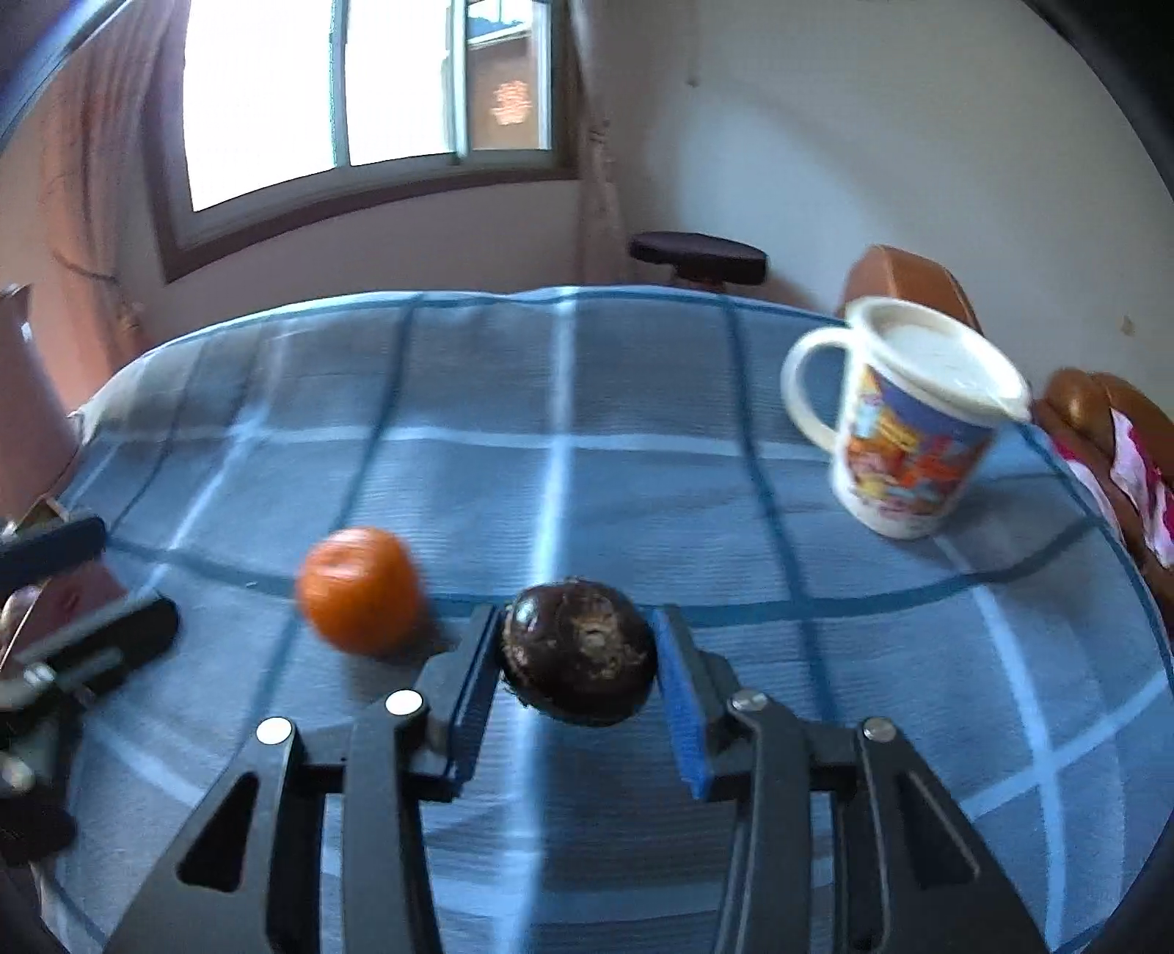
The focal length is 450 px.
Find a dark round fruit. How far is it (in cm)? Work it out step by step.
Position in the image: (577, 643)
Opposite edges: (503, 625), (655, 676)
Size in the image = sqrt((655 - 503)**2 + (676 - 625)**2) = 160 px
Physical size ~ 4.0 cm
Depth = focal length * physical size / size in the image = 450 * 4.0 / 160 = 11.2 cm
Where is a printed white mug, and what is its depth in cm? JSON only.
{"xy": [927, 395], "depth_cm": 13.0}
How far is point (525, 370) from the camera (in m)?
0.250
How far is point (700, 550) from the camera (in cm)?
18.4
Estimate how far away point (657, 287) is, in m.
0.266
